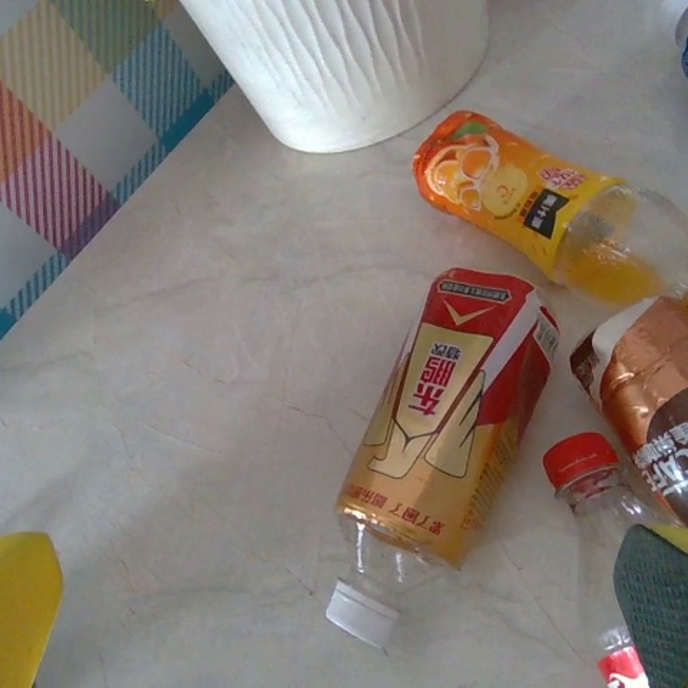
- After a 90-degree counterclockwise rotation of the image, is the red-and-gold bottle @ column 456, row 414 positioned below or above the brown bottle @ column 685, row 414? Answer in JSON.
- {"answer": "below"}
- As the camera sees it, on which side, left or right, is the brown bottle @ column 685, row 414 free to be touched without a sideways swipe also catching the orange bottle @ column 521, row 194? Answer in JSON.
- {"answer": "right"}
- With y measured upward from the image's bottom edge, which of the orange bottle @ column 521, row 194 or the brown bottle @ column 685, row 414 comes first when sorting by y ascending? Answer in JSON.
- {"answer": "the brown bottle"}
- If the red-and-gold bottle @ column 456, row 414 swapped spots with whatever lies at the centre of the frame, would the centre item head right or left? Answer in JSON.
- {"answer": "right"}
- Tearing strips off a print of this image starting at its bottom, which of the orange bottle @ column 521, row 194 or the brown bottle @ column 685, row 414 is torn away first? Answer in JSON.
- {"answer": "the brown bottle"}
